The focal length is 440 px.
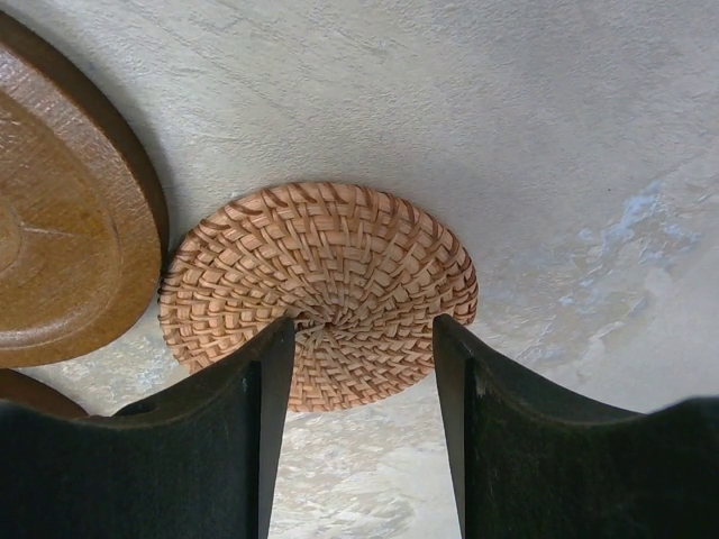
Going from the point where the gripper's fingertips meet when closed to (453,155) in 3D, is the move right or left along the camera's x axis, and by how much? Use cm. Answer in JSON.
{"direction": "right", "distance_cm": 2.5}

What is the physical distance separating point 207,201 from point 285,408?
0.064 m

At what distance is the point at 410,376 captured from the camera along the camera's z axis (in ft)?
0.575

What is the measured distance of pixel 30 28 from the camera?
0.091 m

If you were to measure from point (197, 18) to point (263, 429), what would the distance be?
0.093 meters

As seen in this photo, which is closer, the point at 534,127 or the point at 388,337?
the point at 534,127

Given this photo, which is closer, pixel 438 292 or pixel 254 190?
pixel 254 190

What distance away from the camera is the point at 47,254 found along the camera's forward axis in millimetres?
117

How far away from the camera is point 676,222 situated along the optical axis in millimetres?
152

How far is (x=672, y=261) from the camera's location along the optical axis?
0.165 m

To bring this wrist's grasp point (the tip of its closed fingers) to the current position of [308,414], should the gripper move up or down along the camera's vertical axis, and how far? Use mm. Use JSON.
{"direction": "down", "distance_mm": 47}

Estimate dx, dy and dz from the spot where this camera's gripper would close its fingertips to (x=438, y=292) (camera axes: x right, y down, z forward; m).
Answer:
(0.025, -0.010, -0.003)

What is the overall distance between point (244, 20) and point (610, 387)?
22.3 cm

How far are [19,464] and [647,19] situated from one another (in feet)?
0.472

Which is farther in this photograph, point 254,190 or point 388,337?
point 388,337

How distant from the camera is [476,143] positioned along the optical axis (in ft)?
0.402

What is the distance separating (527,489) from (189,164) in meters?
0.106

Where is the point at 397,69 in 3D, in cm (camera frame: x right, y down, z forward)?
(0.7, -5.0, 10.7)

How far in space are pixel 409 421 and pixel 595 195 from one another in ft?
0.433

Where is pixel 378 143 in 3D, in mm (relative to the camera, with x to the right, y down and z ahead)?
(3, -36, 118)

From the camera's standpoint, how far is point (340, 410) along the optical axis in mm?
198

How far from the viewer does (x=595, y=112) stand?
0.121 meters

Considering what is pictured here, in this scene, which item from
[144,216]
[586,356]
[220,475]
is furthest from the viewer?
[586,356]

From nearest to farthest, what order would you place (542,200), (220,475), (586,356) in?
(220,475)
(542,200)
(586,356)

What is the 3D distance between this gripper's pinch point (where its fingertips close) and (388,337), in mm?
14

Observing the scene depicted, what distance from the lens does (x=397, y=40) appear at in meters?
0.102

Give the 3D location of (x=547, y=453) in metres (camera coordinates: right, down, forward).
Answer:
(0.023, 0.023, 0.056)
